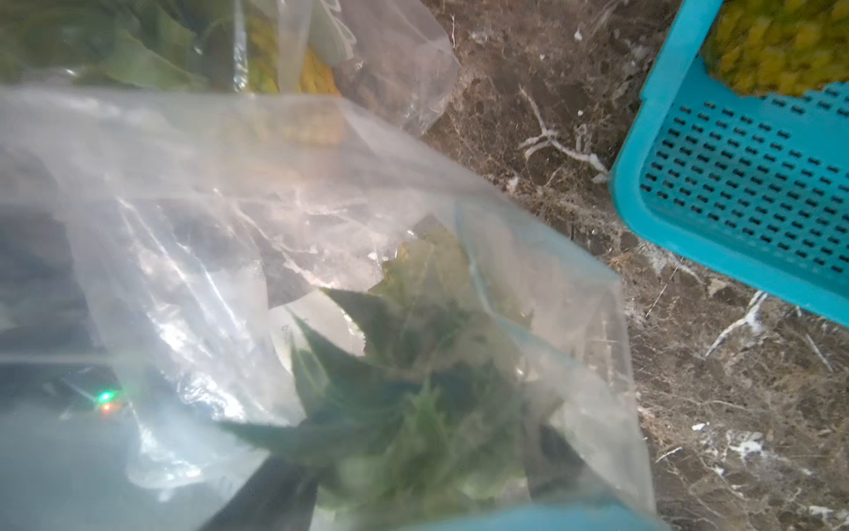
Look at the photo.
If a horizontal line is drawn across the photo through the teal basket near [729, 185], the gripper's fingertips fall below it.
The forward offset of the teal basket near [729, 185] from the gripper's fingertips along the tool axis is 7.6 inches.
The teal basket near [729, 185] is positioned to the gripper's right.
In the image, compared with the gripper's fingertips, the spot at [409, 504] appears lower.
